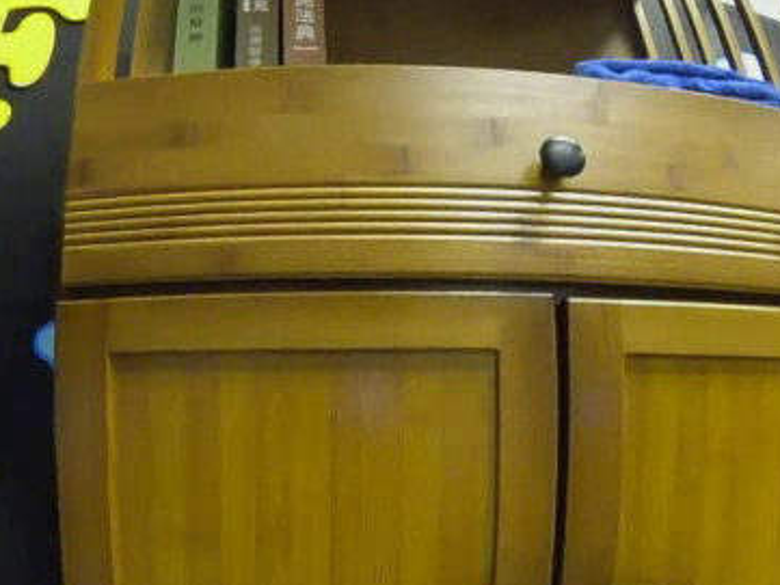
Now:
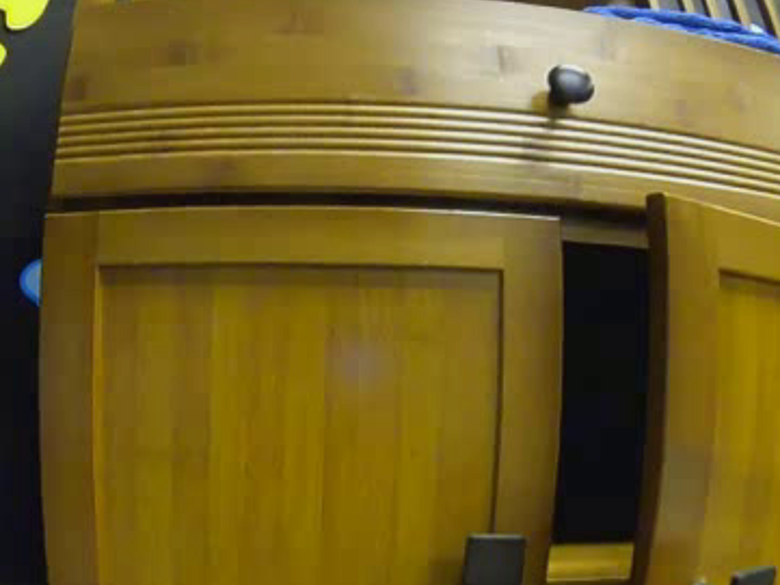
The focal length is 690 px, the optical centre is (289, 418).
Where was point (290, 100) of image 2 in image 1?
[287, 185]
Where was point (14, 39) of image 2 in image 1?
[18, 97]
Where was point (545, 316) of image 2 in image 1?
[540, 392]
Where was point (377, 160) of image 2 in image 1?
[373, 243]
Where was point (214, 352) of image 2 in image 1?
[222, 437]
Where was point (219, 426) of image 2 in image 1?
[229, 504]
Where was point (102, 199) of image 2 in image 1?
[111, 286]
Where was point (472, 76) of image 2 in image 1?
[465, 151]
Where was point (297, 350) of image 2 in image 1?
[301, 431]
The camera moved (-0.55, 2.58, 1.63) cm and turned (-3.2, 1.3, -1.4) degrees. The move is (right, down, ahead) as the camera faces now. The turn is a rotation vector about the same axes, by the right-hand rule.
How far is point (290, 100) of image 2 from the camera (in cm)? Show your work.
Same point in image 1: (287, 185)
Lens distortion: too large to triangulate
Depth by eye ≈ 31.1 cm
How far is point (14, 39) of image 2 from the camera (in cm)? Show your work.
Same point in image 1: (18, 97)
Lens distortion: too large to triangulate
Depth by eye ≈ 72.6 cm
